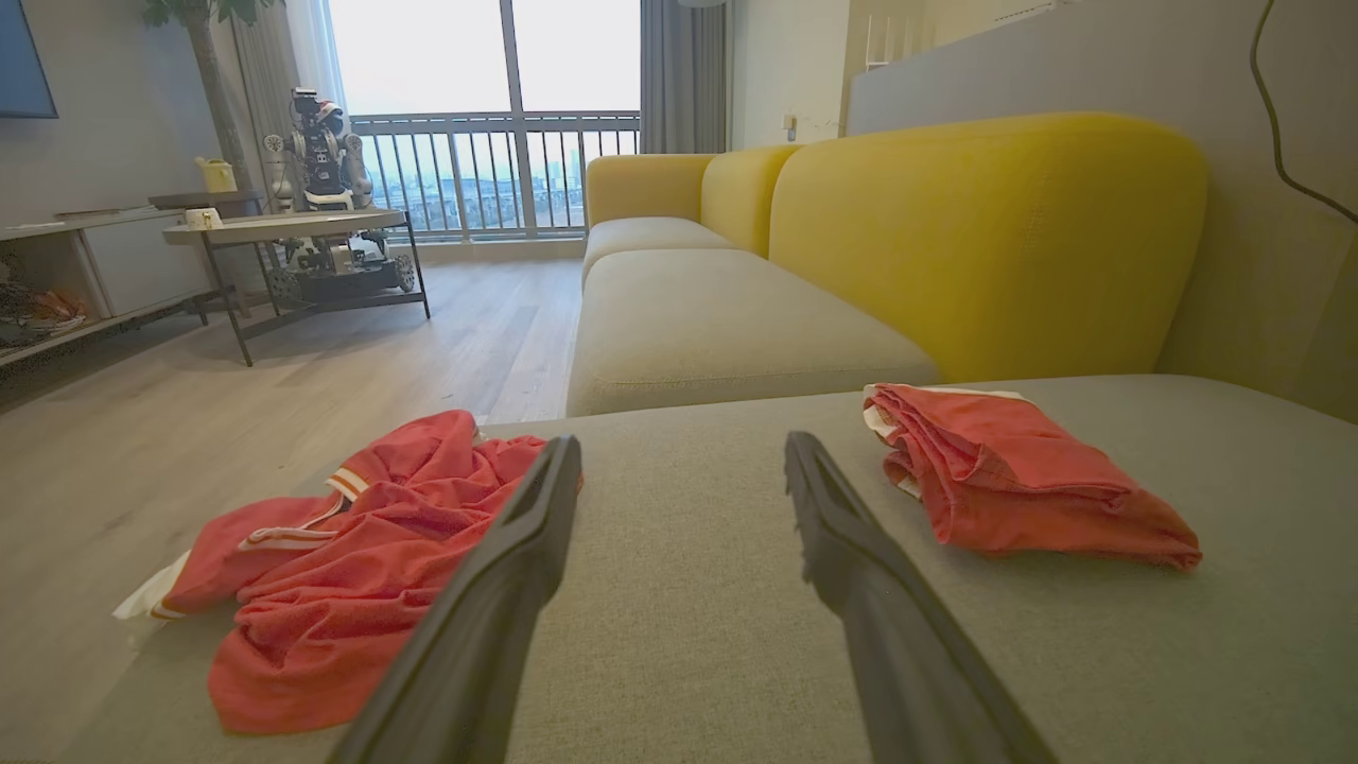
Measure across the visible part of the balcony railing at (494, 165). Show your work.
Real span ≈ 86.0 cm
Opposite edges: (494, 112), (495, 237)
Span in pixels = √((495 − 494)² + (237 − 112)²) = 125 px
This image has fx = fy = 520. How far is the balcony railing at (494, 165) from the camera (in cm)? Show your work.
Depth = focal length × real span / span in pixels = 520 × 86.0 / 125 = 357.8 cm
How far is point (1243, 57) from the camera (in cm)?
63.3
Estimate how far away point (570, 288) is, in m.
2.925
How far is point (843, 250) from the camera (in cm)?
119.6
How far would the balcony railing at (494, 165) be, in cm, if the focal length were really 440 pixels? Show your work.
Depth = focal length × real span / span in pixels = 440 × 86.0 / 125 = 302.7 cm
